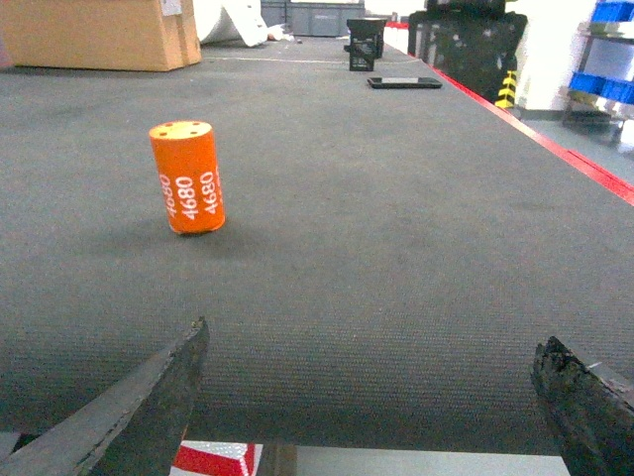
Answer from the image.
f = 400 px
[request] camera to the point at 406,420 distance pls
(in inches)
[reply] about 8.9 inches
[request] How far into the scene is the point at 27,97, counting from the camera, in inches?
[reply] about 30.6 inches
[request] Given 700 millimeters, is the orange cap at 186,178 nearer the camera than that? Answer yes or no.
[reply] yes
